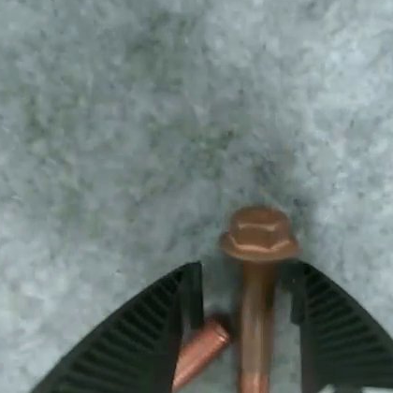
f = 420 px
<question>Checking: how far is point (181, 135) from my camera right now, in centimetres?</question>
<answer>From where the picture was taken, point (181, 135) is about 11.7 cm away.</answer>
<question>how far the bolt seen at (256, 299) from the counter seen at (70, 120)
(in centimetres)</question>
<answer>Taking depth into account, the bolt seen at (256, 299) and the counter seen at (70, 120) are 7.1 cm apart.</answer>
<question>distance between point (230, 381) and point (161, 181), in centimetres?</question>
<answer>The 3D distance between point (230, 381) and point (161, 181) comes to 6.8 cm.</answer>
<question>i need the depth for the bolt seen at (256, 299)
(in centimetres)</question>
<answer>The bolt seen at (256, 299) has a depth from the camera of 11.3 cm.</answer>
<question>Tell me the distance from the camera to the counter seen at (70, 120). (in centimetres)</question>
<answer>The distance from the camera to the counter seen at (70, 120) is 12.1 cm.</answer>
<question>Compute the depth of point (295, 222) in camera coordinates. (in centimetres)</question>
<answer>In this image, the depth of point (295, 222) is roughly 11.8 cm.</answer>
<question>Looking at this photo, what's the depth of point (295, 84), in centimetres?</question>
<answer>Along the camera's viewing axis, point (295, 84) is 10.9 cm out.</answer>
